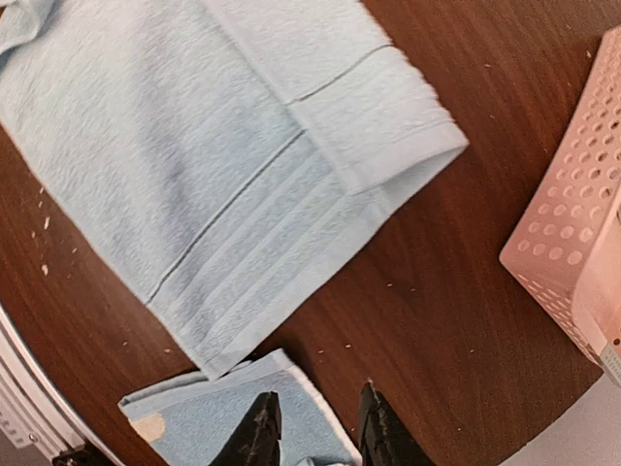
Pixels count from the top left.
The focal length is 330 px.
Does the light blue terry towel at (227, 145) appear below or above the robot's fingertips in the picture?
Above.
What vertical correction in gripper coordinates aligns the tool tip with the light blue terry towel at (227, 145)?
60 mm up.
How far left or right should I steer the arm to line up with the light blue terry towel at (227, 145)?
52 mm left.
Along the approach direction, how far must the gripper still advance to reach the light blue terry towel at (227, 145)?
120 mm.
